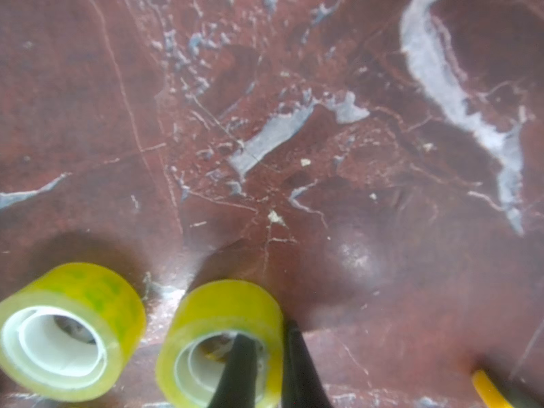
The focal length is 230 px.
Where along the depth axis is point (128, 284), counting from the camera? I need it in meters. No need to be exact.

0.09m

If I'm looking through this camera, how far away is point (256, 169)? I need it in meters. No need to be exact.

0.08m

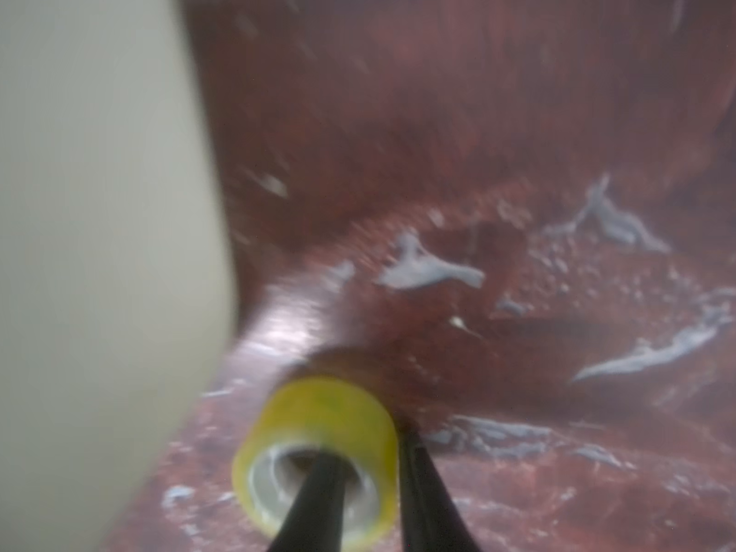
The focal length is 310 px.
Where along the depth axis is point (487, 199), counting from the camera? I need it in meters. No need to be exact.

0.07m

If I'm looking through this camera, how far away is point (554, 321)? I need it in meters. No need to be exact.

0.08m

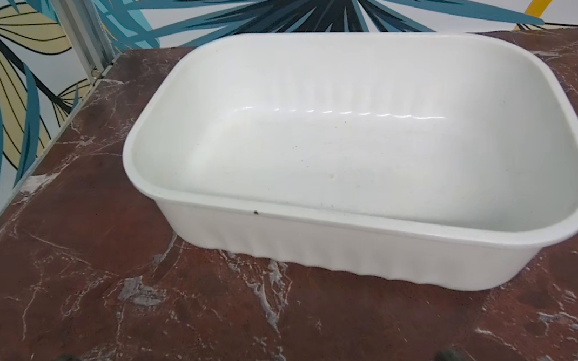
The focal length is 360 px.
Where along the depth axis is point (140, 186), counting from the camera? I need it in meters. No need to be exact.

0.19m

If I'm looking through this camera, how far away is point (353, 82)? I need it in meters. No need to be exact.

0.29m

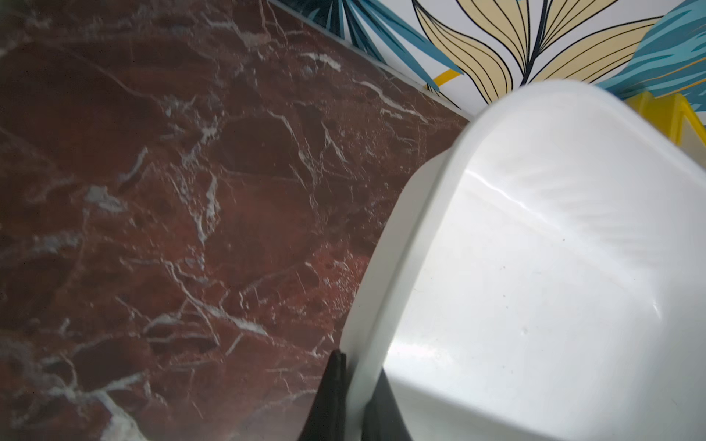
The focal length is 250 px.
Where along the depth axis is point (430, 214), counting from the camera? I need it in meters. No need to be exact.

0.07m

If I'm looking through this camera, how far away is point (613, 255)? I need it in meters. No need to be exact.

0.16m

